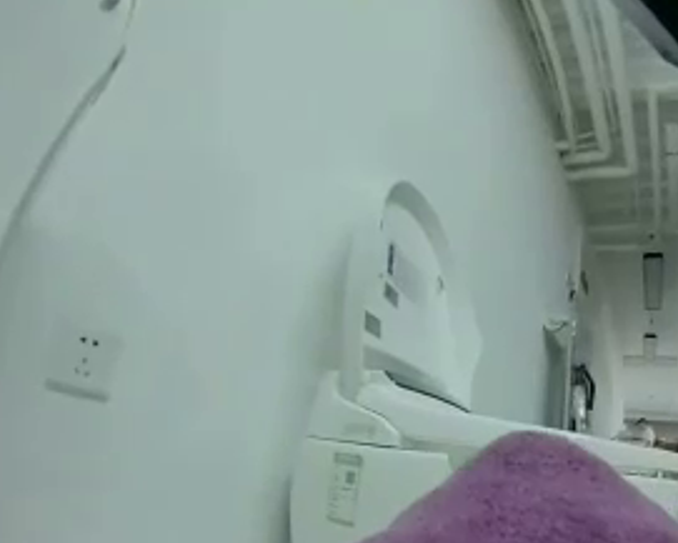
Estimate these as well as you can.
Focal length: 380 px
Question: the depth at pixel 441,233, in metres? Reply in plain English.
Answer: Pixel 441,233 has a depth from the camera of 1.029 m.

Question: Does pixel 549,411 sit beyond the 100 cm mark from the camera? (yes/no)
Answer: Yes

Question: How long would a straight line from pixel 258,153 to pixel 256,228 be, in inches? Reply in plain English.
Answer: Measured in 3D, the distance from pixel 258,153 to pixel 256,228 is 5.6 in.

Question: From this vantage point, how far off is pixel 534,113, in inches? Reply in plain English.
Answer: Looking through the camera, pixel 534,113 is about 80.8 in away.

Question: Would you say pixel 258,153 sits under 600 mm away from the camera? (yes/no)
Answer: No

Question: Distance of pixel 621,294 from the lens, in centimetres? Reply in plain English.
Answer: From the lens, pixel 621,294 is about 341.2 cm away.

